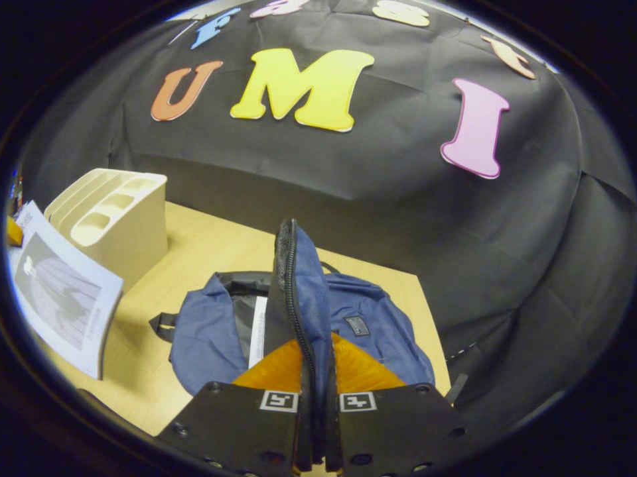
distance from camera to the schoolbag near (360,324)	13.2 in
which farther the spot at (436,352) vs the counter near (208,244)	the counter near (208,244)
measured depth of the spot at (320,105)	18.2 in
